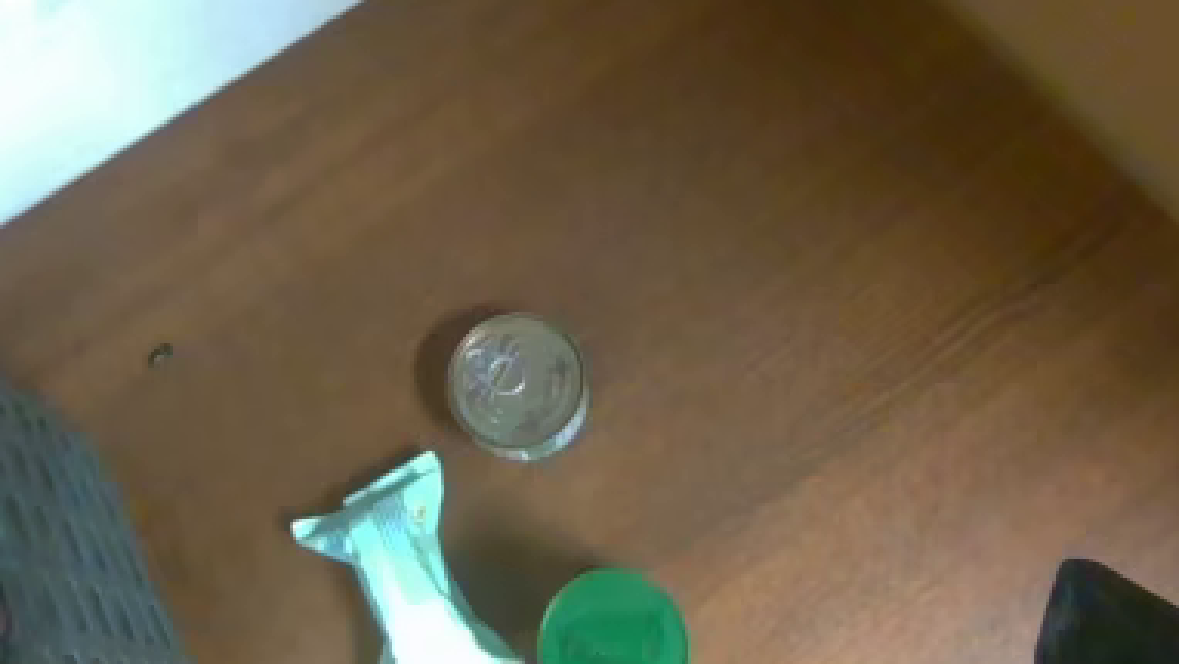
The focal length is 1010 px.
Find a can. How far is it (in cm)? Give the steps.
Position in the image: (520, 384)
Edges: (518, 313), (518, 458)
Size in the image = 458 - 313 = 145 px
Actual size ≈ 7.8 cm
Distance from the camera = focal length * actual size / size in the image = 1010 * 7.8 / 145 = 54.3 cm
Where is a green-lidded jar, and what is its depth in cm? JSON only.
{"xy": [615, 631], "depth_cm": 43.6}
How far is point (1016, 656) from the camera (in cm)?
48.7
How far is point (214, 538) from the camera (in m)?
0.555
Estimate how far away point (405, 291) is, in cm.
60.0
